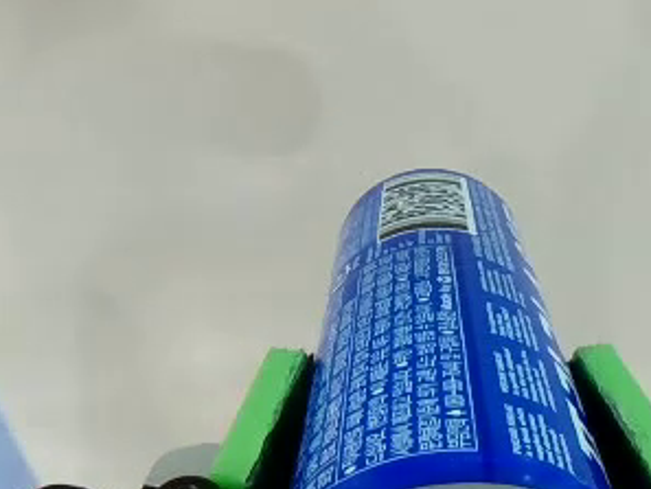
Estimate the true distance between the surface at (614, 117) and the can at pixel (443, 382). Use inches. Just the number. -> 11.0
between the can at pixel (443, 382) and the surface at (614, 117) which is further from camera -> surface at (614, 117)
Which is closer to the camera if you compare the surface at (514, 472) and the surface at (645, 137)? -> surface at (514, 472)
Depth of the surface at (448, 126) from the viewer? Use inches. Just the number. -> 14.5
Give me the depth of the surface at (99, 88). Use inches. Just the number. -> 15.3
